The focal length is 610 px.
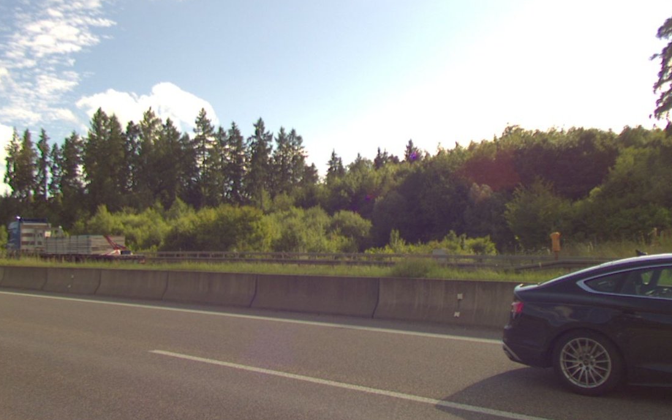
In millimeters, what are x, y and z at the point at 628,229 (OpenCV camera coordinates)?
(17802, 1166, 38201)

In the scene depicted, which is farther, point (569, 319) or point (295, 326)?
point (295, 326)

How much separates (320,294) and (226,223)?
38.3 m

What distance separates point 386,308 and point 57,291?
1316 cm

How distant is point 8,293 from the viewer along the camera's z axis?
20604mm

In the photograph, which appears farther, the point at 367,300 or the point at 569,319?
the point at 367,300

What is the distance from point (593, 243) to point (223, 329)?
31248 millimetres

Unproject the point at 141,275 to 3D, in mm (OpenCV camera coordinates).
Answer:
(-5642, 1842, 17331)

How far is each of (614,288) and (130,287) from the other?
46.3 ft

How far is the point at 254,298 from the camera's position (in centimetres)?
1427

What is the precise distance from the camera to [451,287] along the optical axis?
1121 cm

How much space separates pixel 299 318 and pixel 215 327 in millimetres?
1985

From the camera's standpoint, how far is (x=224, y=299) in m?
14.8

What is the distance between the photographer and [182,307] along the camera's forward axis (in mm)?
14962

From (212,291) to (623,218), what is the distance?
31.9 metres

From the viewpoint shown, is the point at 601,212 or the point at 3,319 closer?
the point at 3,319

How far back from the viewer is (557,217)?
44.3 meters

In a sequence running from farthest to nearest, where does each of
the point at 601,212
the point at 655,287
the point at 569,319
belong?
the point at 601,212
the point at 655,287
the point at 569,319

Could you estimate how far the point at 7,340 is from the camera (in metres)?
9.82

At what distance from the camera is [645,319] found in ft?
18.6

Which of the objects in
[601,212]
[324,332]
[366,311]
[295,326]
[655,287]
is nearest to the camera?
[655,287]

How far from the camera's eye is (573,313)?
6.15 m

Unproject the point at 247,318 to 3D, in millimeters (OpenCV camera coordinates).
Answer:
(-1867, 2195, 12619)
